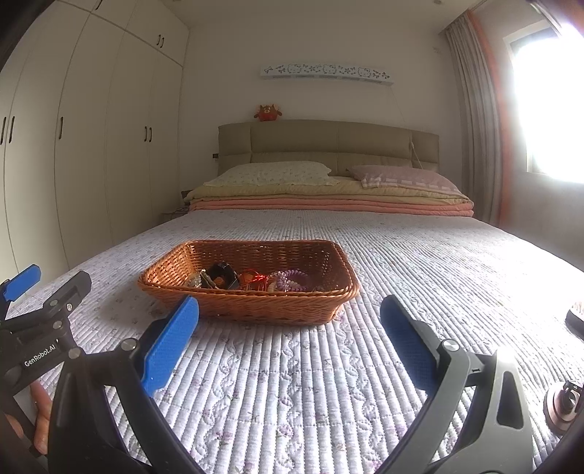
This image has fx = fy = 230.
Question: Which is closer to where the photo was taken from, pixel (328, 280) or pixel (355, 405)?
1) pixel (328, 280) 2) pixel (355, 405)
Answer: 2) pixel (355, 405)

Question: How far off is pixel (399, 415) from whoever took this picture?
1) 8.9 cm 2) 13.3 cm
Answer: 2) 13.3 cm

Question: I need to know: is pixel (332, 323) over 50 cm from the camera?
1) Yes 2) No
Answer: 2) No

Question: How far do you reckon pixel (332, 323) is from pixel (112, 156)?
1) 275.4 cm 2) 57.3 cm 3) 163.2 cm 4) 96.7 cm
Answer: 3) 163.2 cm

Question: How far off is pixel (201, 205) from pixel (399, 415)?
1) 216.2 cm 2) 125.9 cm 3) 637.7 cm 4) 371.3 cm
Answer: 2) 125.9 cm

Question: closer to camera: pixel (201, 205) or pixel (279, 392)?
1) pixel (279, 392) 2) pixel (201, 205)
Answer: 1) pixel (279, 392)

